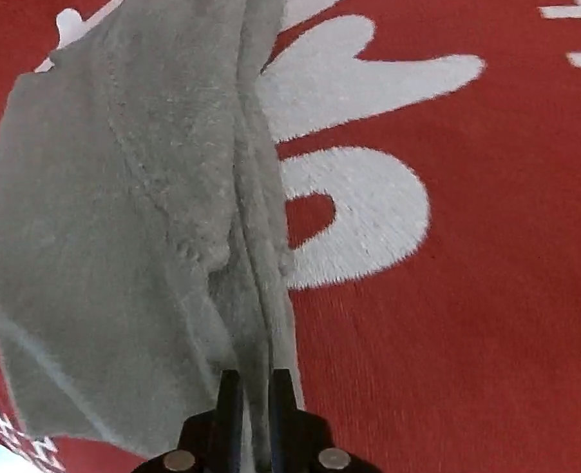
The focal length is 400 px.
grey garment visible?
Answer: yes
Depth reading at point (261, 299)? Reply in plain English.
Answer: Roughly 5.3 in.
